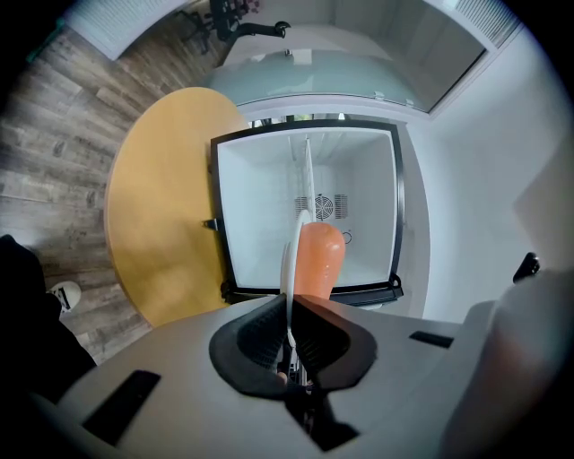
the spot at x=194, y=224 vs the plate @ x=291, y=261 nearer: The plate @ x=291, y=261
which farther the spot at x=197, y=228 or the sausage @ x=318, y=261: The spot at x=197, y=228
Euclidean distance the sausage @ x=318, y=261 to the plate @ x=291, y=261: 25 millimetres
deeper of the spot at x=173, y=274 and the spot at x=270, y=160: The spot at x=270, y=160
